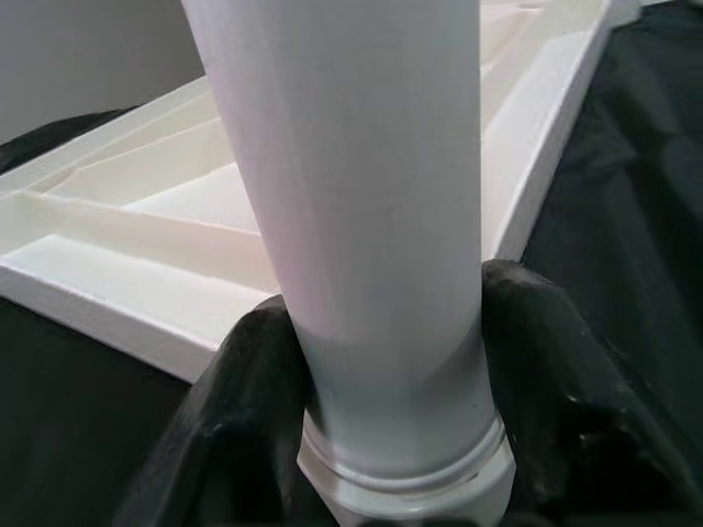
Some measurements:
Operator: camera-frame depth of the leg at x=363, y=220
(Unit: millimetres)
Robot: 61 mm
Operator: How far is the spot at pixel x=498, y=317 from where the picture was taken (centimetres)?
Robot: 7.3 cm
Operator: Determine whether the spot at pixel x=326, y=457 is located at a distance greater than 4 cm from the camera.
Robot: yep
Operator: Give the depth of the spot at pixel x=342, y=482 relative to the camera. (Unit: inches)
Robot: 3.3 in
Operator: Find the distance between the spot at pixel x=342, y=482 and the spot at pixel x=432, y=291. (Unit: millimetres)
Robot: 44 mm
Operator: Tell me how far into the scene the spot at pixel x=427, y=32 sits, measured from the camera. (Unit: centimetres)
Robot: 5.5 cm
